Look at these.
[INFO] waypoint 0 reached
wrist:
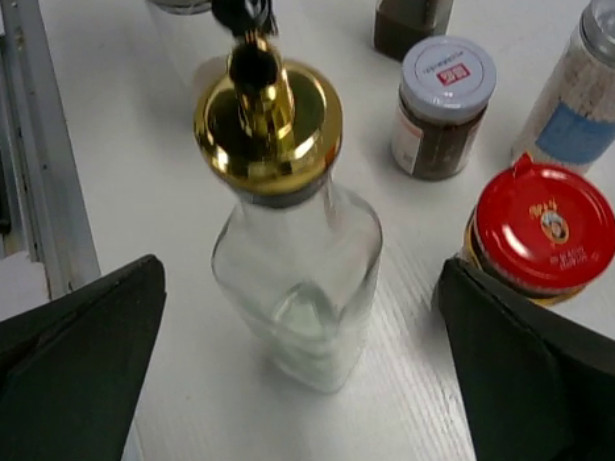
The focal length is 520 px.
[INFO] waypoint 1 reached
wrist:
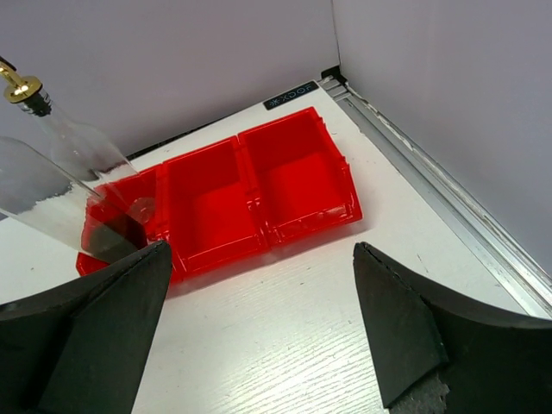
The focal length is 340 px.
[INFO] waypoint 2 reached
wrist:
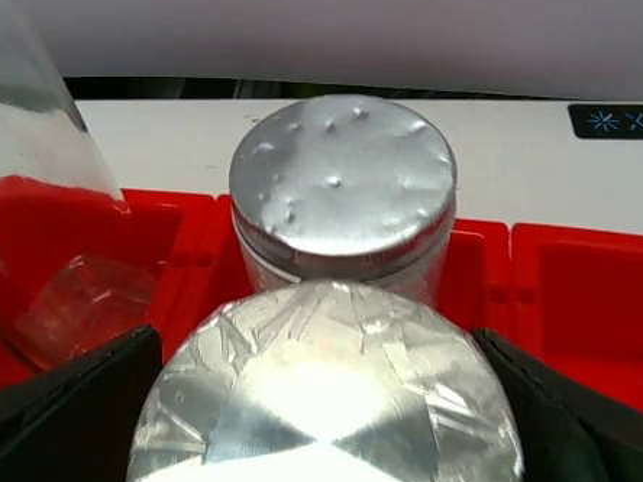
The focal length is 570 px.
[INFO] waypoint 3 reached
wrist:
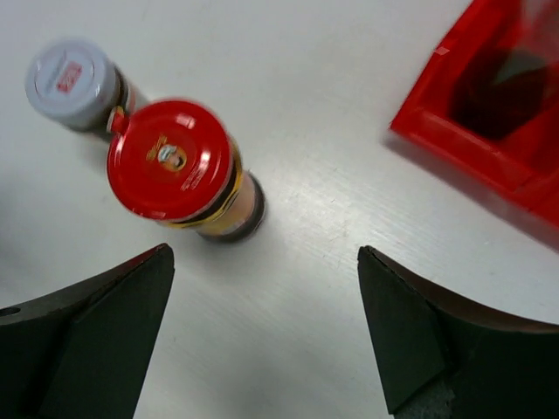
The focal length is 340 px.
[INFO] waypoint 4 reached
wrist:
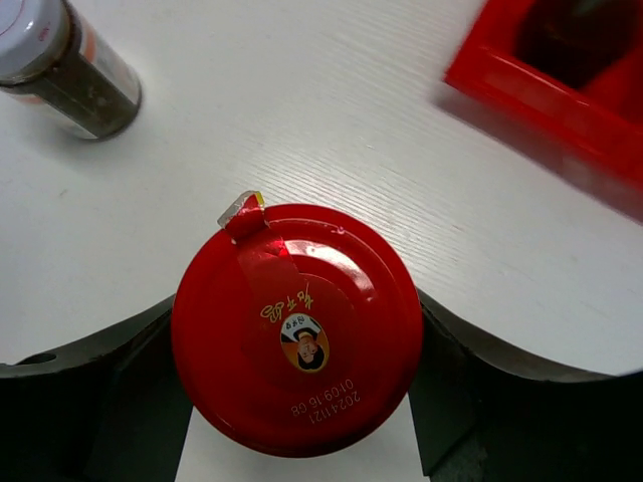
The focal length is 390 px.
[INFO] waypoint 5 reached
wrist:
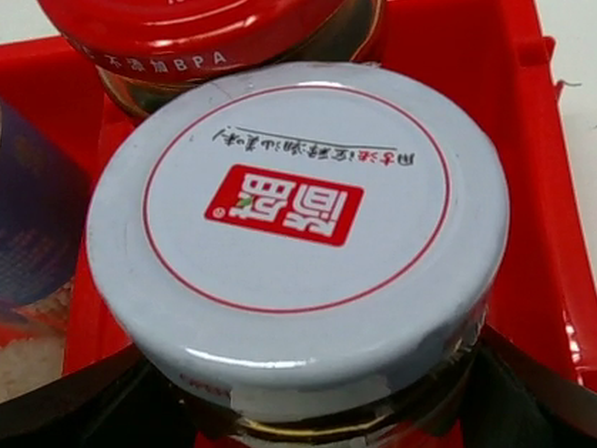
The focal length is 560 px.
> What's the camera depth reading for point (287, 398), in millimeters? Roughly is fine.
71 millimetres
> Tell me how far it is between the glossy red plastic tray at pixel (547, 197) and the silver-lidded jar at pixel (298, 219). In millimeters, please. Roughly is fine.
78 millimetres
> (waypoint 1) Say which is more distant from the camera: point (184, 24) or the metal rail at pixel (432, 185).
point (184, 24)
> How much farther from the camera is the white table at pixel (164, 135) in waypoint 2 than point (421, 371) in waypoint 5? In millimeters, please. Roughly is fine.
307 millimetres
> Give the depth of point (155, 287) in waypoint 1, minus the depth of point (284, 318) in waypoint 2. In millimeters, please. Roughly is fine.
33 millimetres
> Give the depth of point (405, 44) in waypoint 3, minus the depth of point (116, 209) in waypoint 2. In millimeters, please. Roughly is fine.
67 millimetres
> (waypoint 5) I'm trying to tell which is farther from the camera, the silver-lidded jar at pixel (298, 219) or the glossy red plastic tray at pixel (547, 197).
the glossy red plastic tray
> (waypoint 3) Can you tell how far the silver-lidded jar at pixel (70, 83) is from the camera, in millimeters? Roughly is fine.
227 millimetres
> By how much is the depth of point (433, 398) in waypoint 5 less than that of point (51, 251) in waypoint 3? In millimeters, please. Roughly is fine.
221 millimetres
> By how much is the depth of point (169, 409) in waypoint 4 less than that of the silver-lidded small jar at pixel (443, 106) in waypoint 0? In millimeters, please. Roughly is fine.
210 millimetres
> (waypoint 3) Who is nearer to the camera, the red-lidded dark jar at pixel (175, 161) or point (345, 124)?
the red-lidded dark jar at pixel (175, 161)
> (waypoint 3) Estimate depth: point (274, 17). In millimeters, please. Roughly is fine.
326 millimetres
